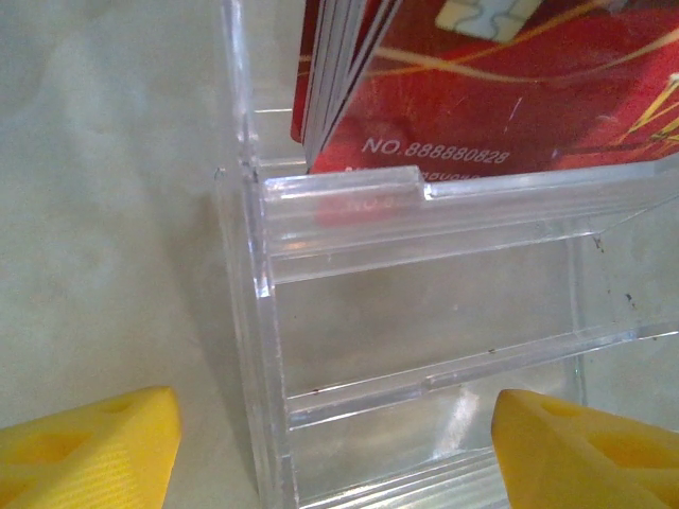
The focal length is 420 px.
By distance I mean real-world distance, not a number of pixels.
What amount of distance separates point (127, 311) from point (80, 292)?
0.038 feet

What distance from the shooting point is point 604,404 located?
0.467ft

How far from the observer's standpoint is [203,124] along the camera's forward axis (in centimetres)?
10.3

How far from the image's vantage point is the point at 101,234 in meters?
0.099

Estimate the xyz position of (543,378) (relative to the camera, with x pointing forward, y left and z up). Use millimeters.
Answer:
(135, -69, -39)

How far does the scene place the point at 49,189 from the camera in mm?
95

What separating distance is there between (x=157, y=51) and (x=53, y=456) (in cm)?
8.9

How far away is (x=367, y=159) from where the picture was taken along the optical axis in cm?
6.4

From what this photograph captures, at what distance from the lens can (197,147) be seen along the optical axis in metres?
0.103

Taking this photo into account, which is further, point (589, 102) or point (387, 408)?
point (387, 408)

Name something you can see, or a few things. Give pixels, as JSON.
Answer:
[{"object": "clear tray", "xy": [424, 318]}]

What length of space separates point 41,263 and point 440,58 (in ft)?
0.315

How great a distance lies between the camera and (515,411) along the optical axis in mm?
84

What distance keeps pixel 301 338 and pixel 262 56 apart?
0.074 m

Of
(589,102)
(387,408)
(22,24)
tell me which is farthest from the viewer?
(387,408)

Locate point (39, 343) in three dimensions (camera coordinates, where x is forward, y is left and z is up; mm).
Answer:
(96, 68, -20)

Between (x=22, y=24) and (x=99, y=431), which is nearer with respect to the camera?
(x=99, y=431)

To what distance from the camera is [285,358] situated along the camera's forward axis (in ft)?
0.367
